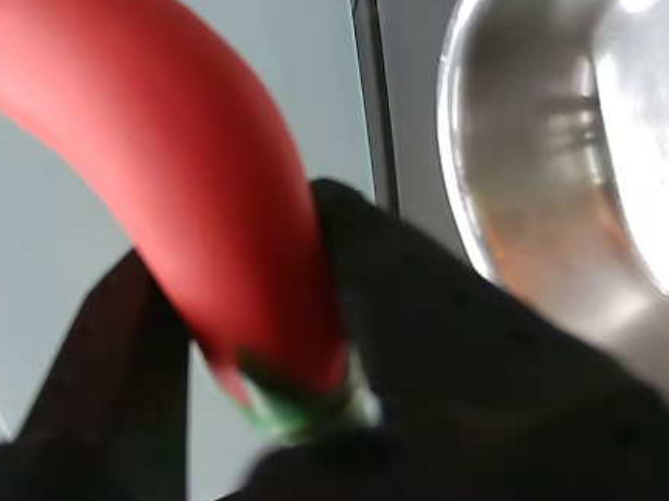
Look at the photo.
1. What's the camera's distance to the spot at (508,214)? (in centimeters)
32.4
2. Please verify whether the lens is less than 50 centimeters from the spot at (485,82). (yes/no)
Yes
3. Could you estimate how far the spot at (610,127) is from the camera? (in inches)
12.7
